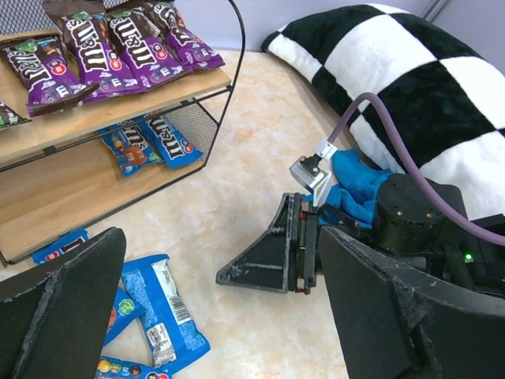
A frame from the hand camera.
Query: Lateral shift needed to align the end effector with the purple candy bag located at (154, 66)? (Unit: mm) No need to be exact.
Result: Left 71 millimeters.
Query: Does the blue candy bag located at (177, 343) lie left or right of the jaws?
Result: Left.
Query: Would the hand remain short of the purple candy bag located at (154, 66) following a 600 millimeters forward move along its axis?
Result: No.
